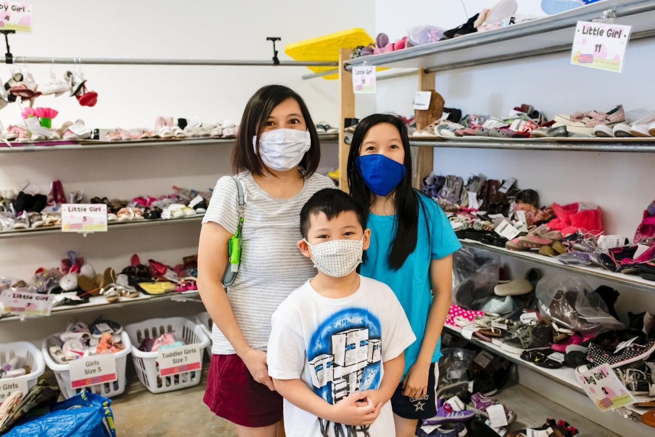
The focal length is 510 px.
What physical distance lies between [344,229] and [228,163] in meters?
2.71

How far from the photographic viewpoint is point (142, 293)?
3.39 metres

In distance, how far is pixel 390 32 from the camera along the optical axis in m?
4.13

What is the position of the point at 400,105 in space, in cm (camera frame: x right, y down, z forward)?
(58, -89, 403)

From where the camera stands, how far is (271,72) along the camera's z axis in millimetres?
3988

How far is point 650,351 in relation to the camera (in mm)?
2137

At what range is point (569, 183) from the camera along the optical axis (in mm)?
2797

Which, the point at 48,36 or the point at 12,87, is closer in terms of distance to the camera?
the point at 12,87

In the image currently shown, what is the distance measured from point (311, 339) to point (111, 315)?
2.78 m

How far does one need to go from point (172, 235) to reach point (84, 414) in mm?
1773

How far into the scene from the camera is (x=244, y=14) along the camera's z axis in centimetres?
385

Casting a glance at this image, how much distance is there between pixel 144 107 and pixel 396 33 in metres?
2.02

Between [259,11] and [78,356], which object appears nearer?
[78,356]

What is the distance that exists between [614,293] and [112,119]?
3287 millimetres

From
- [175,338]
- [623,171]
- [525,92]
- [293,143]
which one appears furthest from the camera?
[175,338]

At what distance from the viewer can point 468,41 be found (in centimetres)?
238

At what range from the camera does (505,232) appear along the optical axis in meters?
2.69

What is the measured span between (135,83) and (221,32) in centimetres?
74

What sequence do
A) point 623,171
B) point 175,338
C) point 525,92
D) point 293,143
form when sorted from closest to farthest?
point 293,143 < point 623,171 < point 525,92 < point 175,338

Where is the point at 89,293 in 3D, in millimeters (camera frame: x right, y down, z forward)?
(-1569, 490, 3359)

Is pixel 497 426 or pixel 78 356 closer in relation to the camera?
pixel 497 426

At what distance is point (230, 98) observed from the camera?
153 inches

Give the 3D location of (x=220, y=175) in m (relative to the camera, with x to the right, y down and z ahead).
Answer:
(-0.84, -0.34, 4.00)
